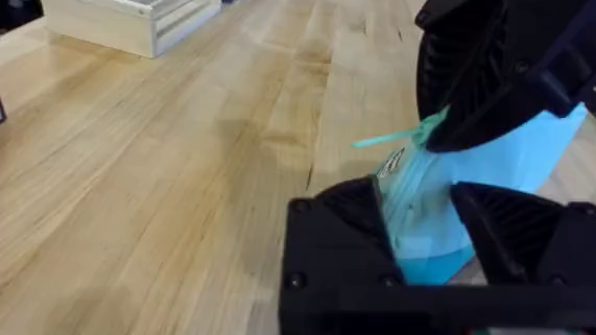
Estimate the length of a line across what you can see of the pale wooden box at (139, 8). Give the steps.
Physical size ≈ 20.7 cm
Opposite edges: (43, 8), (219, 8)
Size in pixels = 219 - 43 = 176 px
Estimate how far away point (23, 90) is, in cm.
31.0
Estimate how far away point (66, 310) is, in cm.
18.7
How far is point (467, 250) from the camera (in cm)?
22.8
